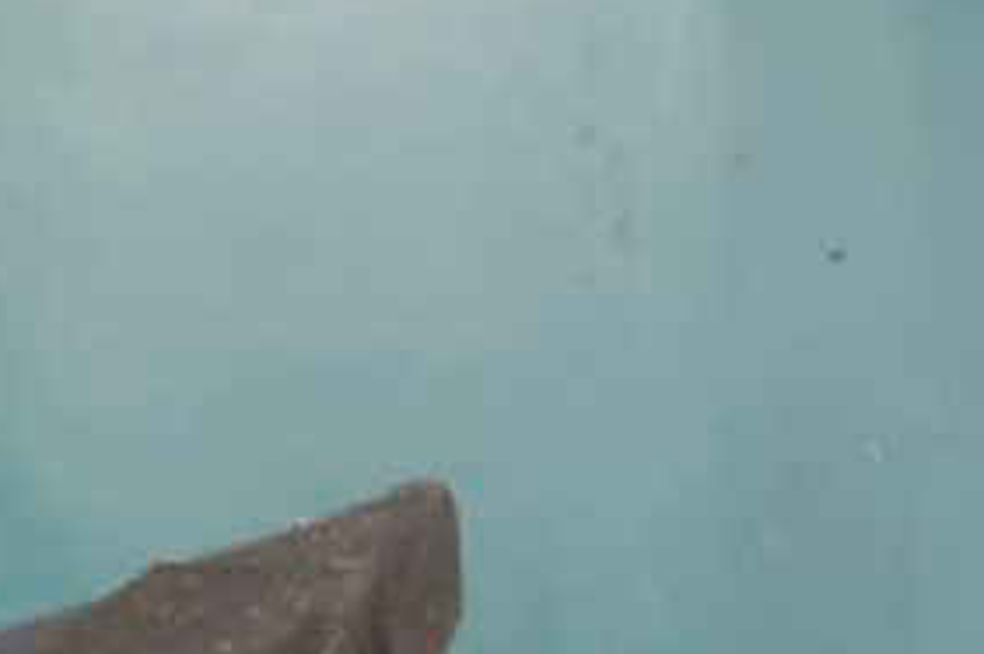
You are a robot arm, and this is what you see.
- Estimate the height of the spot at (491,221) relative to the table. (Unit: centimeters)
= 0.0
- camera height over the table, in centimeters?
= 23.0
